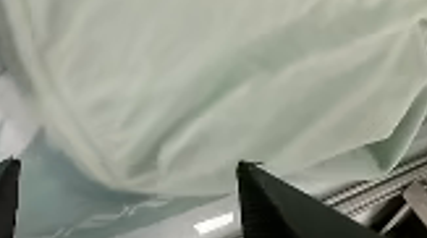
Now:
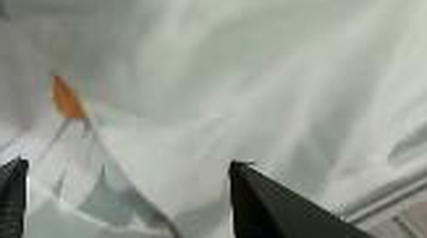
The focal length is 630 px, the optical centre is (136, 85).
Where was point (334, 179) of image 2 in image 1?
hidden
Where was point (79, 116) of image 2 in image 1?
moved
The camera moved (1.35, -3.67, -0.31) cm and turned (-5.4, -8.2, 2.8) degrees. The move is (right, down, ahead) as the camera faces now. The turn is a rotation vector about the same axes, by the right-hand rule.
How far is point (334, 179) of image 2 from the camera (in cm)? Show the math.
In image 1: hidden, so can't triangulate
Estimated depth ≈ 35.4 cm
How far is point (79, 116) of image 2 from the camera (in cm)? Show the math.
In image 1: it moved, so can't triangulate
Estimated depth ≈ 18.4 cm
